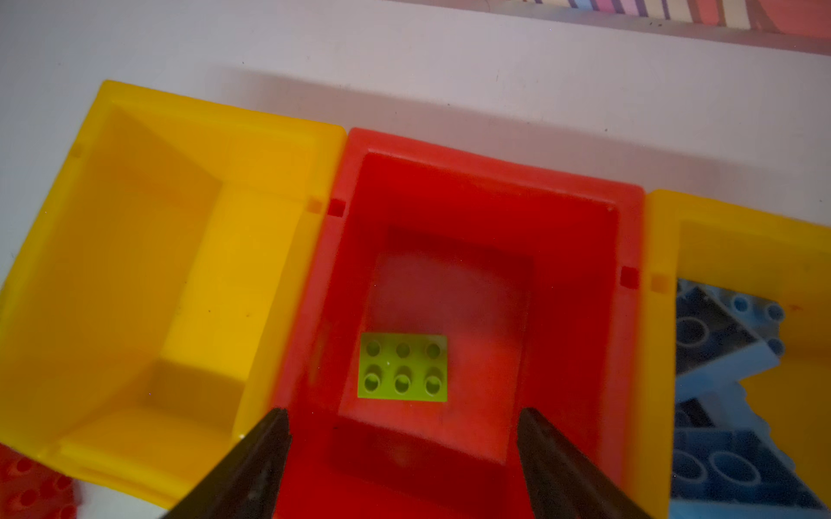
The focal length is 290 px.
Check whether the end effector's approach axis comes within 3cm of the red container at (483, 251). no
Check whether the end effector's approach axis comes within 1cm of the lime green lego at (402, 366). no
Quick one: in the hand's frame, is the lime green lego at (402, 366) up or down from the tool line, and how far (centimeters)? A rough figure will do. down 3cm
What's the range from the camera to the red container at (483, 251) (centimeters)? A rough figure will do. approx. 19cm
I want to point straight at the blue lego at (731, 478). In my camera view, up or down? down
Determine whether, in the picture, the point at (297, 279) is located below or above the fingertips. above
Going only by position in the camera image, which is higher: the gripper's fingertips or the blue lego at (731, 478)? the gripper's fingertips
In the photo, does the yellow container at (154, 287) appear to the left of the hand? yes
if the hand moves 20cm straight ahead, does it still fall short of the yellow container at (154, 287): no
